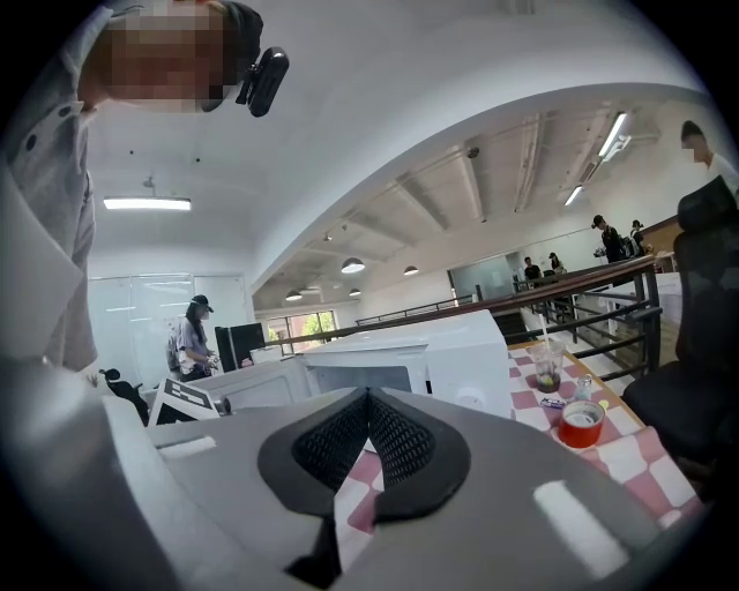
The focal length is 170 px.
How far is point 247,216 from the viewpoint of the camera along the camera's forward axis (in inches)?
130.29

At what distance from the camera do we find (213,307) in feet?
8.933

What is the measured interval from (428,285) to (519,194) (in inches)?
169.14

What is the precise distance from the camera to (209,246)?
280.3 centimetres

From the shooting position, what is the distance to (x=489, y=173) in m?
3.341

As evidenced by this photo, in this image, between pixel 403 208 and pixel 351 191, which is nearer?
pixel 351 191

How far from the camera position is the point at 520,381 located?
1.545 ft

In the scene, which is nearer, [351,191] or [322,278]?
[351,191]

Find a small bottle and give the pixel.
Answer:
(583, 387)

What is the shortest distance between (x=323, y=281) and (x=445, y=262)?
4.558 metres

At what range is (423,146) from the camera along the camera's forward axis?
43.48 inches

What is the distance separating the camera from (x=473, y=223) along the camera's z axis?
18.084ft

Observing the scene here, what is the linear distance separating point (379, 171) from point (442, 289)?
5.380m

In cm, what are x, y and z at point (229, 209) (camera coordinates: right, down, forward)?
(-296.9, -186.2, 287.7)

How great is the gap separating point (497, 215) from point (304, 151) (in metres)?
6.278

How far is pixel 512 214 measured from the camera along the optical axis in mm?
4720

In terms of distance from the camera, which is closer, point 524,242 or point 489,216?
point 524,242

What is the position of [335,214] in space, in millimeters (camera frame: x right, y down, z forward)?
(-389, -951, 1863)
